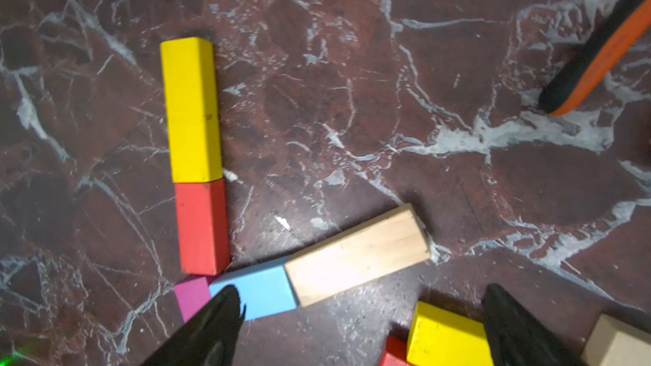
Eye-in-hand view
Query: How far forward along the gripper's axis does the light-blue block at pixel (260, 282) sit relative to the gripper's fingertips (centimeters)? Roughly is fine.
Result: around 6 centimeters
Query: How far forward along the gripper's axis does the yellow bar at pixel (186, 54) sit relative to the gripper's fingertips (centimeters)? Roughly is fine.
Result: around 12 centimeters
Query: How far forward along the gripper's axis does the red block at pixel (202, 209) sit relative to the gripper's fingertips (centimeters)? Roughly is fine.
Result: around 8 centimeters
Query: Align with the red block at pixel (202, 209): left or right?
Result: left
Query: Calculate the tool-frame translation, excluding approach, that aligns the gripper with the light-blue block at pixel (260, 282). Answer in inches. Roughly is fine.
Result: 3 inches left, then 3 inches down
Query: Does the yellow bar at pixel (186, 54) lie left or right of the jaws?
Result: left
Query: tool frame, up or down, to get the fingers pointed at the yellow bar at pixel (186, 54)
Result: up
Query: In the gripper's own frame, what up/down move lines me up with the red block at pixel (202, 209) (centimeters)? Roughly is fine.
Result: 3 centimeters down
